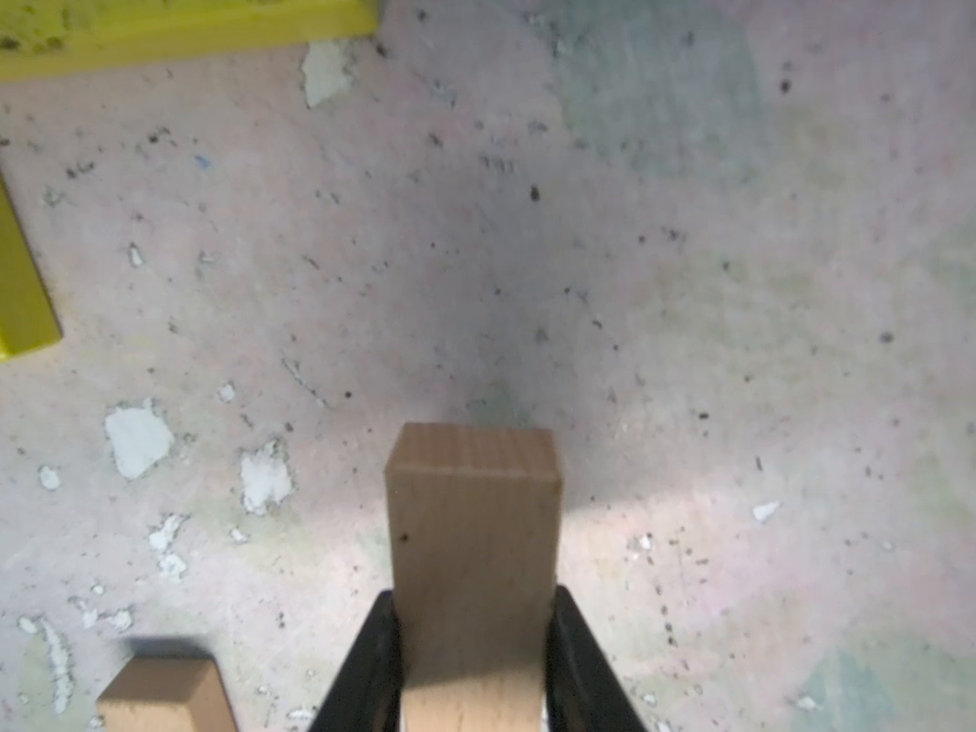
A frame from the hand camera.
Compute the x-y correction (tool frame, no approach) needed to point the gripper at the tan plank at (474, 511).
Right by 0.2 cm and up by 3.3 cm
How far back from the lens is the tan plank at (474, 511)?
7.3 cm
